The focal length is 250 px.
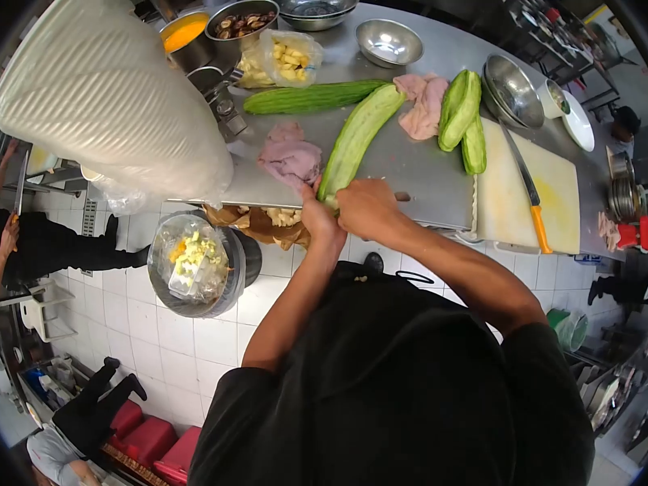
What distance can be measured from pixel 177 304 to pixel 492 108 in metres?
1.209

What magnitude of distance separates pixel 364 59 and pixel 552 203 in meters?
0.632

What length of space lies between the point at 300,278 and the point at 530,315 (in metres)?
0.336

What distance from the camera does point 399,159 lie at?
49.4 cm

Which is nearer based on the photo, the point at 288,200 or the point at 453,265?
the point at 453,265

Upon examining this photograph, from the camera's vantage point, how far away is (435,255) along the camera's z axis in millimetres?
296

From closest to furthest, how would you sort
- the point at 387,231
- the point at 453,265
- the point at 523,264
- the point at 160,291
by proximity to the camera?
1. the point at 453,265
2. the point at 387,231
3. the point at 160,291
4. the point at 523,264

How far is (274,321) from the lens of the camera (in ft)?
1.203

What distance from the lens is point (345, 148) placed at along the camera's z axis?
46.7 cm

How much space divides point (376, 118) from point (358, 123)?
0.150 ft

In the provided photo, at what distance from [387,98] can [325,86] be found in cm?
14.3

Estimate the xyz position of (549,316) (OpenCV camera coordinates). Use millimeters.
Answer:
(1950, 625, 1407)

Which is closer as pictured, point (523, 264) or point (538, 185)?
point (538, 185)

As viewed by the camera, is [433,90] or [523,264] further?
[523,264]

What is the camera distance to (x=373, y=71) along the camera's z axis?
52.2 cm

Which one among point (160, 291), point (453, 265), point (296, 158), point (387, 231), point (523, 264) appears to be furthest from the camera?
point (523, 264)

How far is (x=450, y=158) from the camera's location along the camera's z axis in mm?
489

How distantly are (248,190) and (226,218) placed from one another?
22.5 cm

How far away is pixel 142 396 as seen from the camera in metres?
1.181

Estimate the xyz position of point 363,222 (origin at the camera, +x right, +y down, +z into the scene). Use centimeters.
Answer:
(5.4, -2.8, 33.7)

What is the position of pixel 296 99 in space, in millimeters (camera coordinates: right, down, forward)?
(-61, -310, 472)

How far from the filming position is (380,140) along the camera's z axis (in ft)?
1.620

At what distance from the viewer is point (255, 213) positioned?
2.346ft
